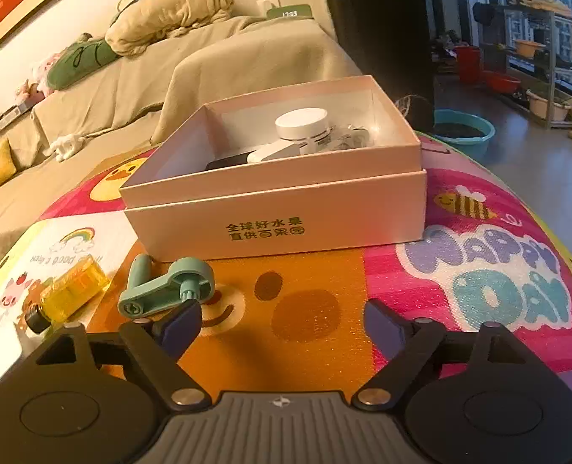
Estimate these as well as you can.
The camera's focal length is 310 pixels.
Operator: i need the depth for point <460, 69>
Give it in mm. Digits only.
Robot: 2203
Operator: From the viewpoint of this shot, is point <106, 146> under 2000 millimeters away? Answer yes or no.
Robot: Yes
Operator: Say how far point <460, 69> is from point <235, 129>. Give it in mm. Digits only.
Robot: 2766
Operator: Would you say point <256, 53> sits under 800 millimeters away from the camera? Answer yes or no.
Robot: Yes
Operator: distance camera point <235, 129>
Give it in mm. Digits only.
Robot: 363
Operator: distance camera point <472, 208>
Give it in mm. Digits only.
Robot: 212
